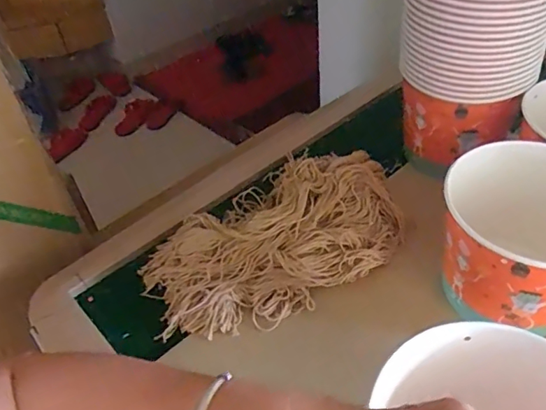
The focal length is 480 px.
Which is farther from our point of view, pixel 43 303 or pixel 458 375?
pixel 43 303

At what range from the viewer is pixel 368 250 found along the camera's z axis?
52.7 centimetres

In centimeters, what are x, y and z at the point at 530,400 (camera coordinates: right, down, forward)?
(18.2, 13.8, 33.1)

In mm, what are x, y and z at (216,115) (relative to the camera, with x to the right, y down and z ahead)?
(-116, -187, 1016)

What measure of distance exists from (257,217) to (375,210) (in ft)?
0.45

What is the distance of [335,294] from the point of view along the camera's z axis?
0.52 meters

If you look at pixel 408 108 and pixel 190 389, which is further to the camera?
pixel 408 108

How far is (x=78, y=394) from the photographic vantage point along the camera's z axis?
296 mm

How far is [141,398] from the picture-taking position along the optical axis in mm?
287

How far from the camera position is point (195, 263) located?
53.3cm

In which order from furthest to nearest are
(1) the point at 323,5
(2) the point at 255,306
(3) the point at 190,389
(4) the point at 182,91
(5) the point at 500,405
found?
(1) the point at 323,5 > (4) the point at 182,91 > (2) the point at 255,306 > (5) the point at 500,405 > (3) the point at 190,389

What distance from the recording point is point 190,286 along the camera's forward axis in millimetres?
528

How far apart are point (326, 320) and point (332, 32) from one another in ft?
3.24

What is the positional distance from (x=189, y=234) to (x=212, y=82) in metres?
0.45

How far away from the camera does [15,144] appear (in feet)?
1.86

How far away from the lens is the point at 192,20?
27.91 inches

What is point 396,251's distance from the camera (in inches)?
21.65

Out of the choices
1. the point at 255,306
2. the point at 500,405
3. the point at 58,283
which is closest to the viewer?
the point at 500,405

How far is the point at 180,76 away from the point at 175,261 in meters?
0.46

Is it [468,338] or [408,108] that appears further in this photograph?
[408,108]

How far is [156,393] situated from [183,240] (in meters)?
0.27

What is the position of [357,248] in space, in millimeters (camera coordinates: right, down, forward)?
(93, 48, 528)

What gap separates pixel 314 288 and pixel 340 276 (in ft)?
0.10
